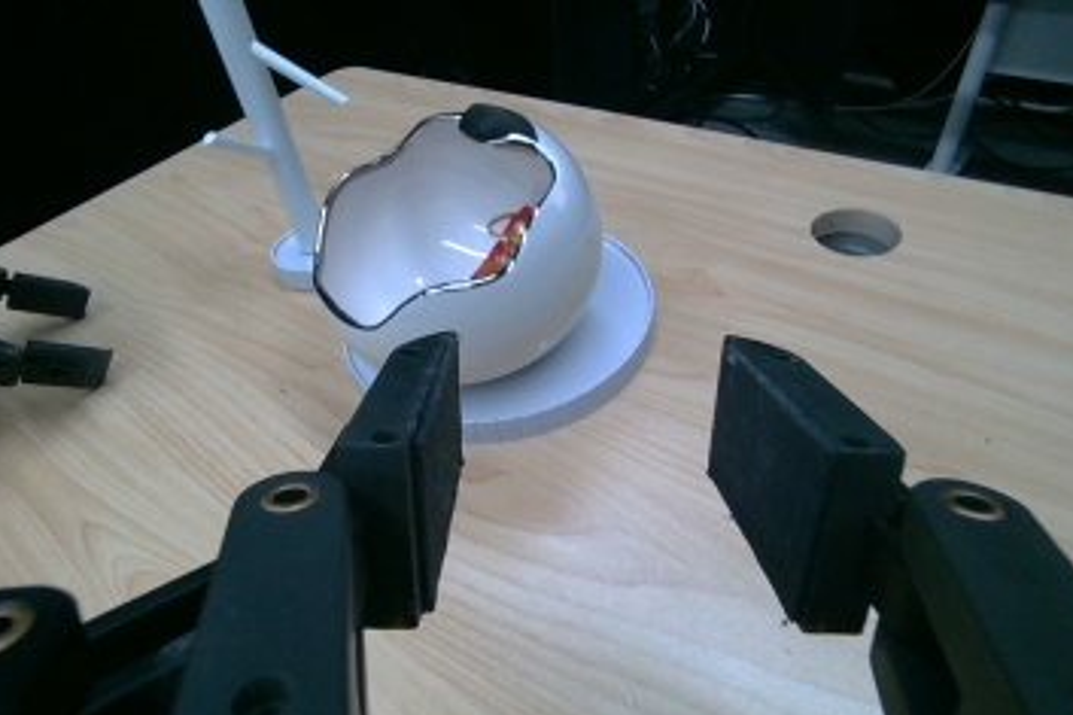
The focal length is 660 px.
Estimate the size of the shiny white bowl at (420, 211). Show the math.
True span ≈ 12.1 cm
Edges: (342, 337), (578, 170)
Span in pixels = √((578 - 342)² + (337 - 170)²) = 289 px
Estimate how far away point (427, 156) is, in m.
0.339
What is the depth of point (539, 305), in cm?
26.5
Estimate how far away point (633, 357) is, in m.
0.324
